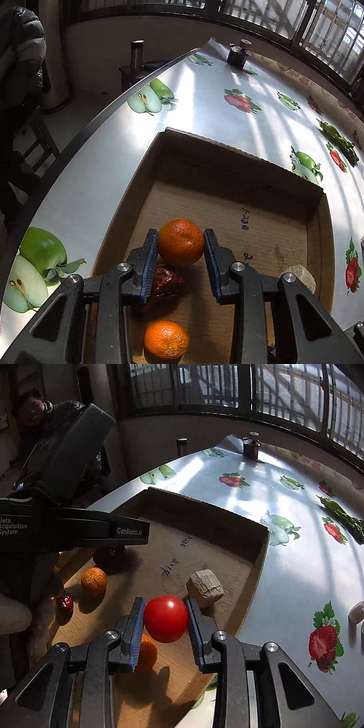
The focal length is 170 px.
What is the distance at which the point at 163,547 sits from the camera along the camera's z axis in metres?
0.226

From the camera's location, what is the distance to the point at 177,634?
0.096 meters

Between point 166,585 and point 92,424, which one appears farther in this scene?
point 166,585

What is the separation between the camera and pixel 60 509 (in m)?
0.069

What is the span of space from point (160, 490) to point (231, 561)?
5.99 inches

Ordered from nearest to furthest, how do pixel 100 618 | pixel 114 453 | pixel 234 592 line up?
pixel 100 618
pixel 234 592
pixel 114 453

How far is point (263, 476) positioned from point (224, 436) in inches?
37.63

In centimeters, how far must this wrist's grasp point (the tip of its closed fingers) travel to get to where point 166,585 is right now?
6.1

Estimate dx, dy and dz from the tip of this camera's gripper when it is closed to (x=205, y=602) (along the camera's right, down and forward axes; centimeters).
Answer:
(3.5, 0.7, 2.6)

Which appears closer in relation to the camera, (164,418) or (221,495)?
(221,495)

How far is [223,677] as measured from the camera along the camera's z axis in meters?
0.049

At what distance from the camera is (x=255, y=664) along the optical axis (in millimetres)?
61

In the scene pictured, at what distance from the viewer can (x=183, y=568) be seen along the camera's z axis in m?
0.203

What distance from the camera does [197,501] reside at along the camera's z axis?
0.238m

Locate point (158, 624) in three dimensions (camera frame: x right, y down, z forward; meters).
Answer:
(-0.013, 0.046, 0.094)

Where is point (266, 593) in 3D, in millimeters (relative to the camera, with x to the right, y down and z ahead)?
(101, 54, 181)

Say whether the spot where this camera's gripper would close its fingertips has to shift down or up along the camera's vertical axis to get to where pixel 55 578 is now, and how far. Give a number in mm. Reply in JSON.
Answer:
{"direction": "up", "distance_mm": 23}

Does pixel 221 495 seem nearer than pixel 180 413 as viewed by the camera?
Yes

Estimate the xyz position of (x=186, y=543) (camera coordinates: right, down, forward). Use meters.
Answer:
(0.007, -0.003, 0.230)

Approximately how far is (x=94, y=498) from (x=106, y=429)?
117.7 centimetres

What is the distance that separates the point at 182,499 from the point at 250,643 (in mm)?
208

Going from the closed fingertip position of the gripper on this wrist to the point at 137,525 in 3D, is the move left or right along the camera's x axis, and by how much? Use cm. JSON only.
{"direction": "left", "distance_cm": 1.9}

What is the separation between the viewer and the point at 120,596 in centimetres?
17.6

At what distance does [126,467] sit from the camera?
74.45 inches

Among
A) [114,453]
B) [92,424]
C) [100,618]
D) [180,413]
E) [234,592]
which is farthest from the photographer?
[114,453]

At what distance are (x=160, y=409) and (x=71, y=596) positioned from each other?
180.7 centimetres

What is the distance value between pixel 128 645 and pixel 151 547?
0.549 ft
